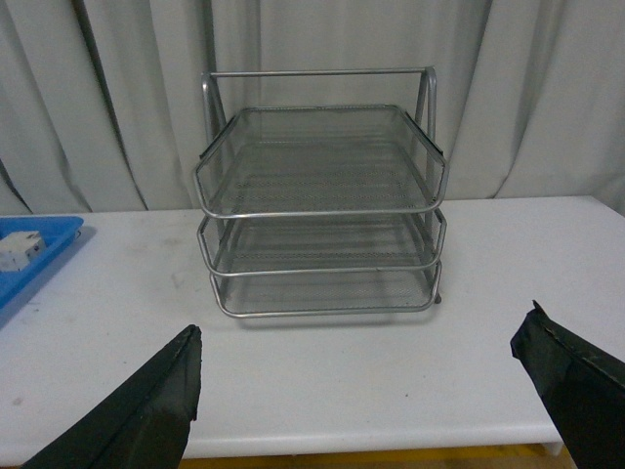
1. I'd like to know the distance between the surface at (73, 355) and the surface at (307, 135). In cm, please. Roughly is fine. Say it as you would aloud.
Forty-seven centimetres.
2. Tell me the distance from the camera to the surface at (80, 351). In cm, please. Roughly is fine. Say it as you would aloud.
Forty-five centimetres.
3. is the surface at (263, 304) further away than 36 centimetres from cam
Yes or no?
Yes.
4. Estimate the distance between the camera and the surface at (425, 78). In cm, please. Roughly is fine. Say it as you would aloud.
Fifty-two centimetres.
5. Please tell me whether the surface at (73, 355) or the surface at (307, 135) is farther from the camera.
The surface at (307, 135).
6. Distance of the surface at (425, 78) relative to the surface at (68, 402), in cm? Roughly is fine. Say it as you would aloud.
Fifty-seven centimetres.
